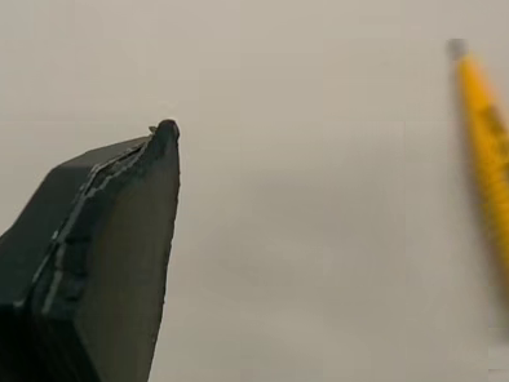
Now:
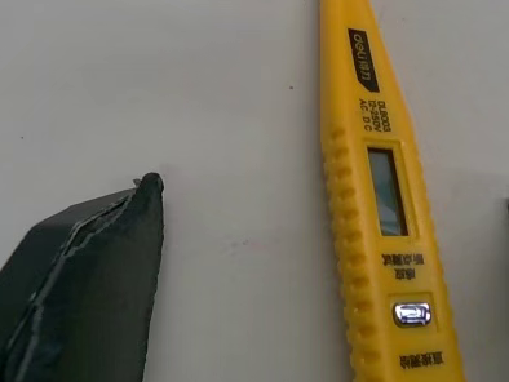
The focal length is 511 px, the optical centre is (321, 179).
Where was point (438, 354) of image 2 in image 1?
moved
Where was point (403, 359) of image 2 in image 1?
moved
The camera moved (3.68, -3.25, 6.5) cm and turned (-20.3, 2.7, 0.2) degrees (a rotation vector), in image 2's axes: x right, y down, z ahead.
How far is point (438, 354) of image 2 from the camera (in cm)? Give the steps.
In image 1: it moved, so can't triangulate
Estimated depth ≈ 8.1 cm
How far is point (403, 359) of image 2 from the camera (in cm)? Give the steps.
In image 1: it moved, so can't triangulate
Estimated depth ≈ 7.9 cm
